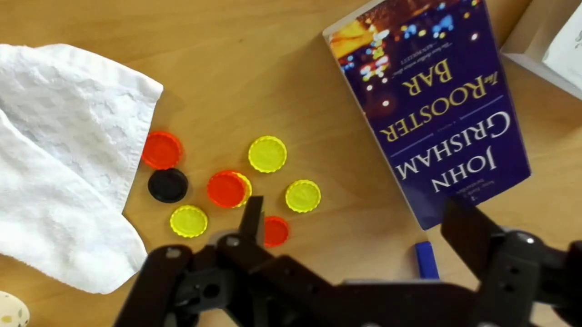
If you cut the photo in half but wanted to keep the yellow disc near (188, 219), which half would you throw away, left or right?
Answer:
Right
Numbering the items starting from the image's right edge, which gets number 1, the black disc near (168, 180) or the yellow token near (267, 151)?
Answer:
The yellow token
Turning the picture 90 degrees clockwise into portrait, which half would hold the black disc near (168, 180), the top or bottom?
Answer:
Top
